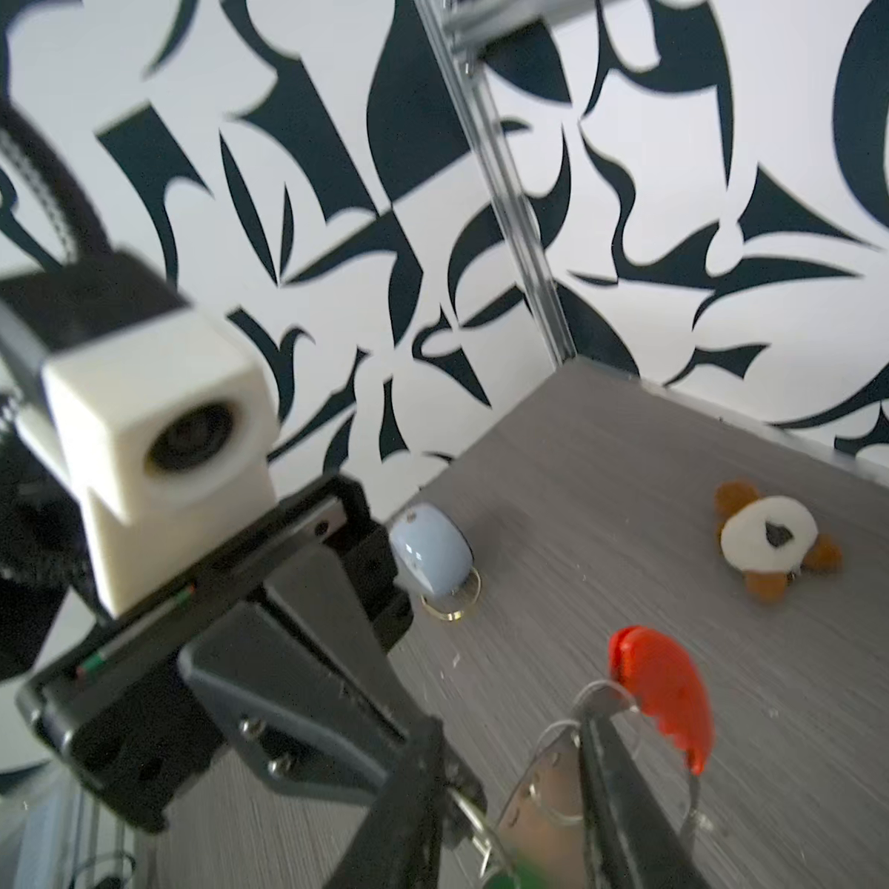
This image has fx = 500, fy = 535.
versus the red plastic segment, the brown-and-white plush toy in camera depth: farther
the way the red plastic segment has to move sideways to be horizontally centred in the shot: left.
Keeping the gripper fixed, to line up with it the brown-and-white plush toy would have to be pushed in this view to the left.
